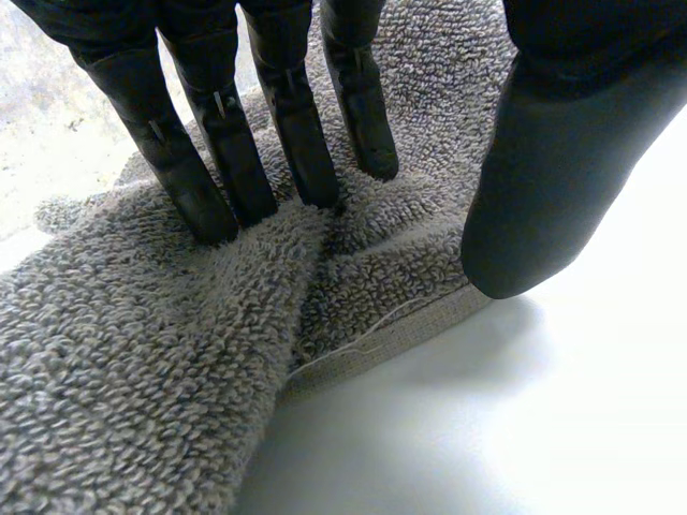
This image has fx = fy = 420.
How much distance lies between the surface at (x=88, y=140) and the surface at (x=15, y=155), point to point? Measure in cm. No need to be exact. My estimate is 11 cm.
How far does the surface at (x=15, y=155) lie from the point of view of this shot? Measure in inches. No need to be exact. It's 24 in away.
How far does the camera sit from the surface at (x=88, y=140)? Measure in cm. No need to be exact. 69 cm.
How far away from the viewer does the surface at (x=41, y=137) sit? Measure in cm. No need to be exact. Roughly 63 cm from the viewpoint.
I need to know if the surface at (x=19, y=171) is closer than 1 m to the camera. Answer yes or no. Yes
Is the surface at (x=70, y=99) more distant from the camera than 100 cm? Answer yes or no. No
